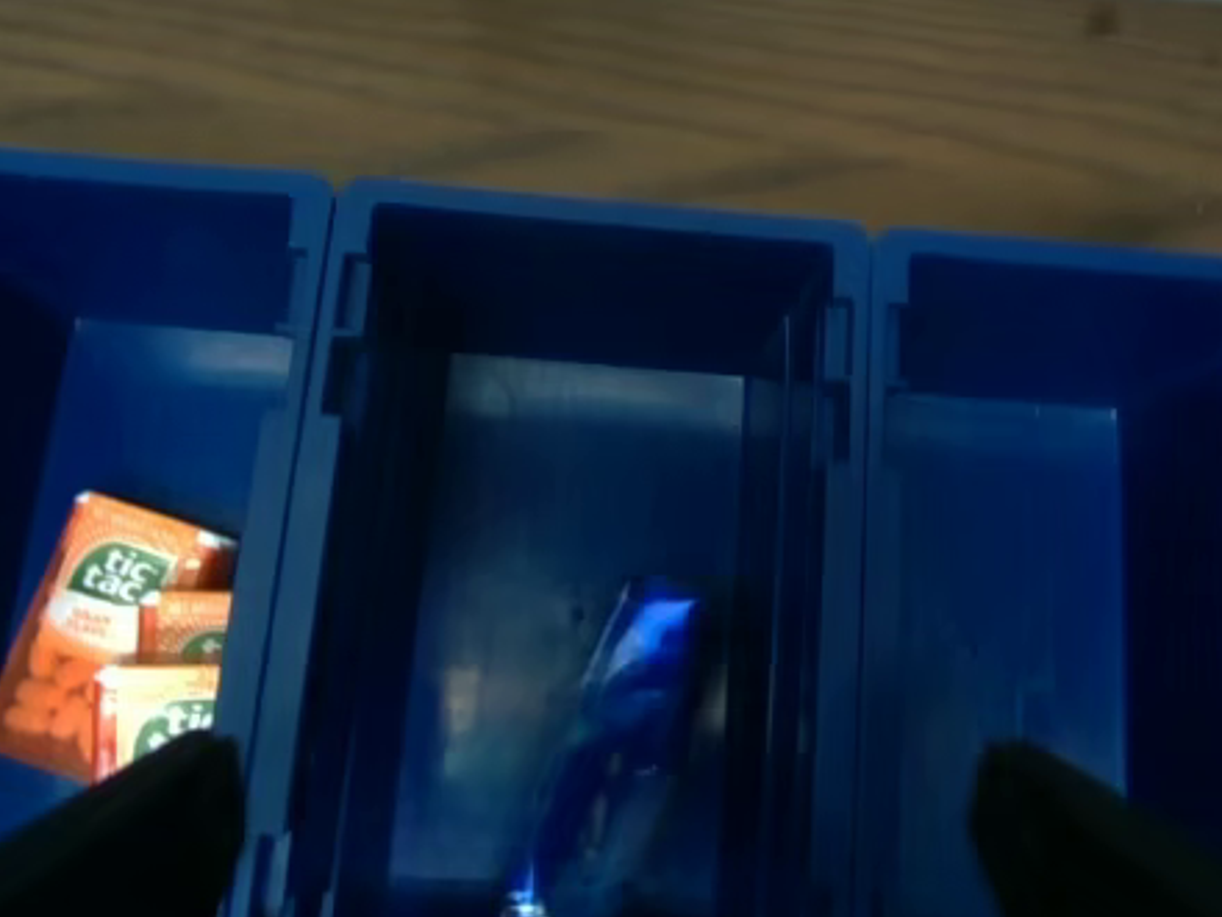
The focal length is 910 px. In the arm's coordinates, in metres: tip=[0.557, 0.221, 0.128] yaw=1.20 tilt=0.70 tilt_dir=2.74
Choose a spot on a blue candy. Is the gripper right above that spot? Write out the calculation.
Blue candy: at (617, 718)
Spot straight below the gripper: (609, 693)
Gap right in the image: about 0.002 m
Gap up in the image: about -0.006 m
Image right, in the arm's axes = (cos(yaw), sin(yaw)) = (cos(1.20), sin(1.20)) = (0.362, 0.932)
Image up, in the arm's axes = (-sin(yaw), cos(yaw)) = (-0.932, 0.362)
Move = gap right * image right + gap up * image up = 0.002 * (0.362, 0.932) + (-0.006) * (-0.932, 0.362) = (0.006, 0.000) m
New position = tip + move = (0.557, 0.221) + (0.006, 0.000) = (0.563, 0.221) m
Distance to move = sqrt(0.006^2 + 0.000^2) = 0.006 m
Lined up (within 0.02 m)? 0.006 < 0.02, so yes
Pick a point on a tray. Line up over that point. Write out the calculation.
Tray: at (331, 262)
Spot straight below the gripper: (609, 693)
Gap right in the image: about -0.053 m
Gap up in the image: about 0.077 m
Image right, in the arm's axes = (cos(yaw), sin(yaw)) = (cos(1.20), sin(1.20)) = (0.362, 0.932)
Image up, in the arm's axes = (-sin(yaw), cos(yaw)) = (-0.932, 0.362)
Move = gap right * image right + gap up * image up = -0.053 * (0.362, 0.932) + 0.077 * (-0.932, 0.362) = (-0.091, -0.022) m
New position = tip + move = (0.557, 0.221) + (-0.091, -0.022) = (0.466, 0.199) m
Distance to move = sqrt((-0.091)^2 + (-0.022)^2) = 0.094 m
Lined up before moving (within 0.02 m)? 0.094 >= 0.02, so no
